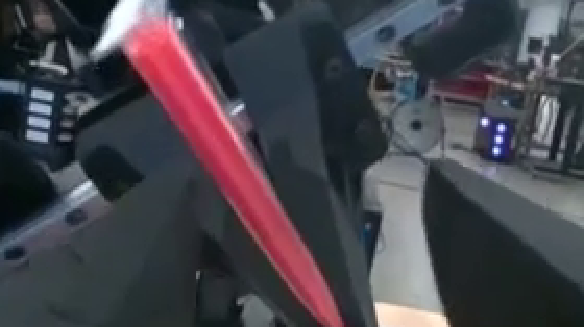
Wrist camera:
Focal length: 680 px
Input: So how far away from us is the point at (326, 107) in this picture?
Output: Approximately 7.2 inches
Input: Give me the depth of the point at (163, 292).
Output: Approximately 3.4 inches
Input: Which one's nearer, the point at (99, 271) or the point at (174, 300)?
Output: The point at (99, 271)
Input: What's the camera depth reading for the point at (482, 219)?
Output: Approximately 3.5 inches
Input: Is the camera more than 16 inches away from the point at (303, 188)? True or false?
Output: False
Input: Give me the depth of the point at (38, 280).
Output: Approximately 2.7 inches
